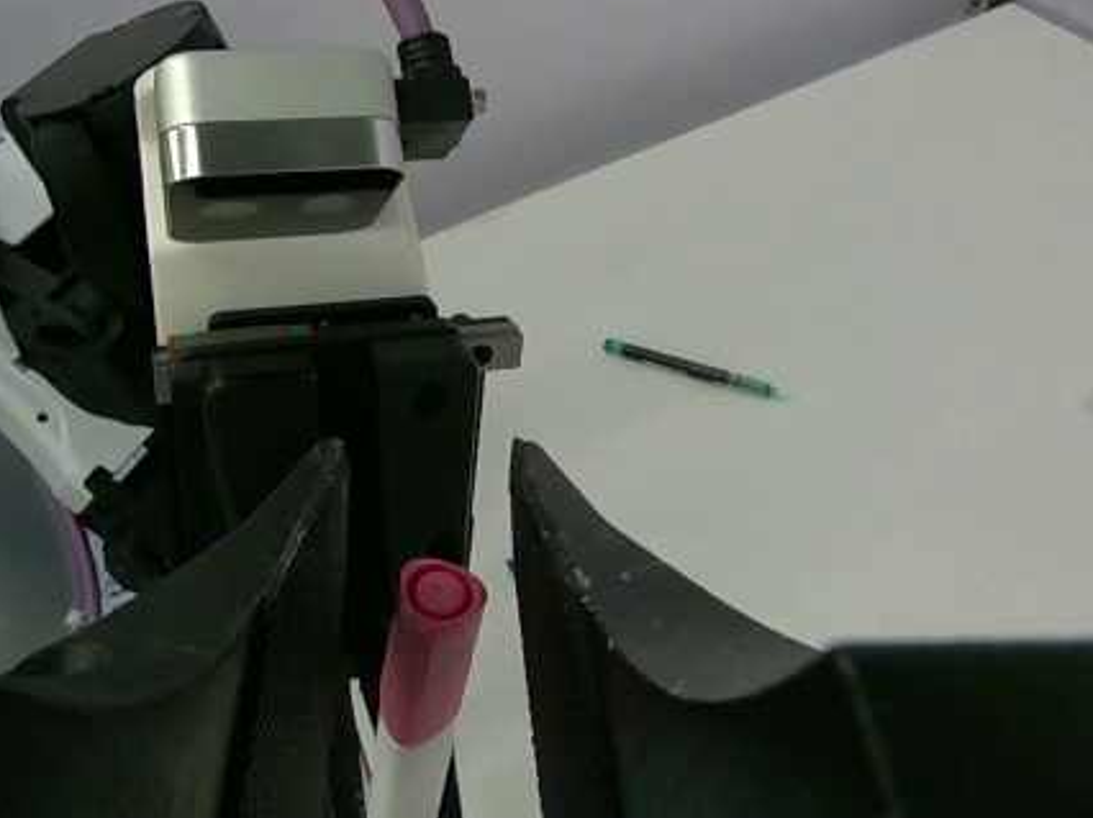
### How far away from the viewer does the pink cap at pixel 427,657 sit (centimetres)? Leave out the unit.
13.7

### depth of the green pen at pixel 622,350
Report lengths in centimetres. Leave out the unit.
65.6

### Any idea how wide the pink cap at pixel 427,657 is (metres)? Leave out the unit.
0.011

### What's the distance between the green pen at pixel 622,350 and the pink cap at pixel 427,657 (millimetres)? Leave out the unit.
534

